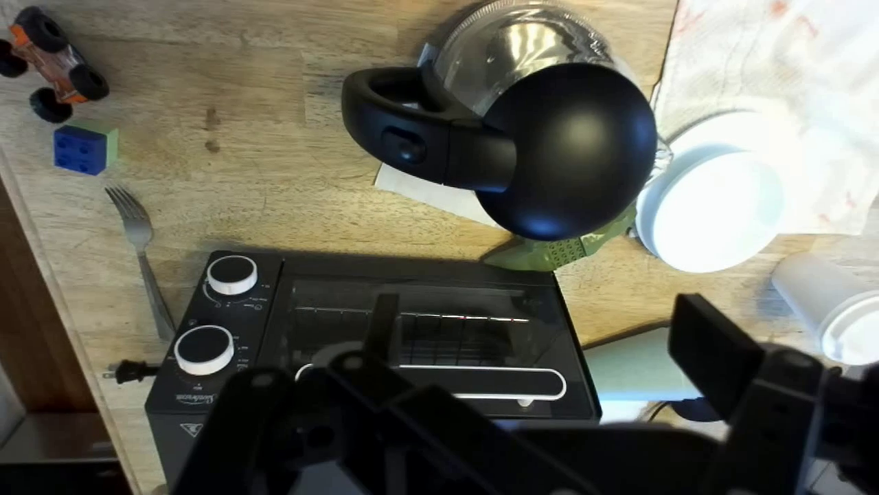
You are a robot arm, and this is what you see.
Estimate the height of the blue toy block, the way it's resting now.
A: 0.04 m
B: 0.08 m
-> A
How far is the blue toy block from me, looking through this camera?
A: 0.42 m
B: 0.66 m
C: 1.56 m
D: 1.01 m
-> A
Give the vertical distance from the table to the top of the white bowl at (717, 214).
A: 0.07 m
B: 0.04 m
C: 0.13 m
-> B
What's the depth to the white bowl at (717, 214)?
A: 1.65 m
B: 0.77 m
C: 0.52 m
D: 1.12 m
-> C
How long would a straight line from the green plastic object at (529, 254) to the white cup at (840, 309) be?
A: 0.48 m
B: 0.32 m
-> B
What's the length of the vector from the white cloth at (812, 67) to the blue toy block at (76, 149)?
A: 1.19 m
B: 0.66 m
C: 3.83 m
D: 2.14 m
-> B
